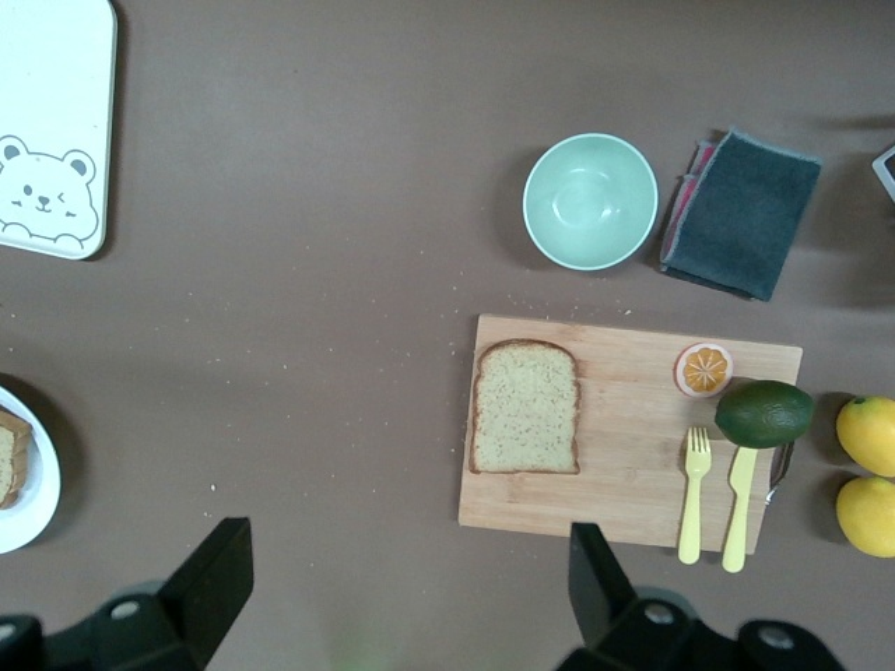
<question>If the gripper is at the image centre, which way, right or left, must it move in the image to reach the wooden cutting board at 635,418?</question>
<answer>Right</answer>
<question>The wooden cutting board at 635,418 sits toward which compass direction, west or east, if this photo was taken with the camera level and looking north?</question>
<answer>East</answer>
